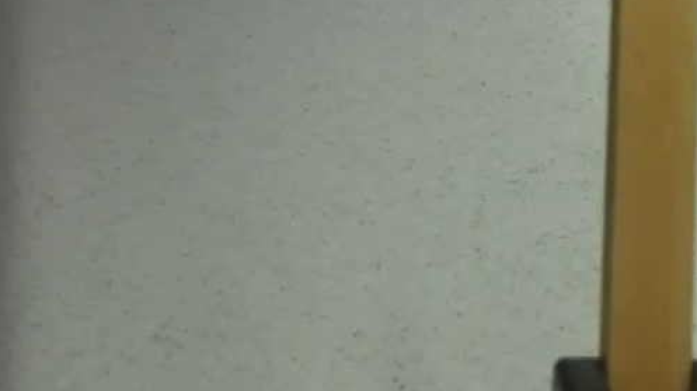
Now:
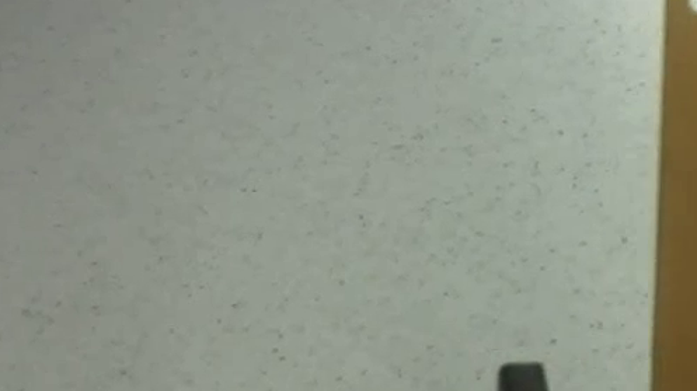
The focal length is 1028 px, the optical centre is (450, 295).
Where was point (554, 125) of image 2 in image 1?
hidden
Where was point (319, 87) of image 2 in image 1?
[434, 122]
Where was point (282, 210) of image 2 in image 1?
[400, 242]
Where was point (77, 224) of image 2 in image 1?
[203, 253]
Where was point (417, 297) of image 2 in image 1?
[533, 330]
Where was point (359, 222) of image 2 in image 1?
[476, 254]
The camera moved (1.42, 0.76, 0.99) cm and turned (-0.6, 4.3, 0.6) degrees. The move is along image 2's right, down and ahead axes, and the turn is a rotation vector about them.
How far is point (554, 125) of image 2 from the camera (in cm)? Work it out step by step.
Match in image 1: hidden, so can't triangulate
Depth by eye: about 37.9 cm
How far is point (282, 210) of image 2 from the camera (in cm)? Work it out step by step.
Match in image 1: (400, 242)
Lens distortion: small
With the camera's turn undone = (400, 242) rotated by (0.6, -4.3, -0.6) degrees = (322, 232)
Parallax in x = 322 - 282 = 40 px
Pixels from centre = 322 - 450 = -128 px
Depth = (focal length * move right - pixels from centre * move ahead) / parallax = (1028 * 1.42 - (-128) * 0.99) / 40 = (1459.76 - (-126.72)) / 40 = 1586.48 / 40 = 39.7 cm
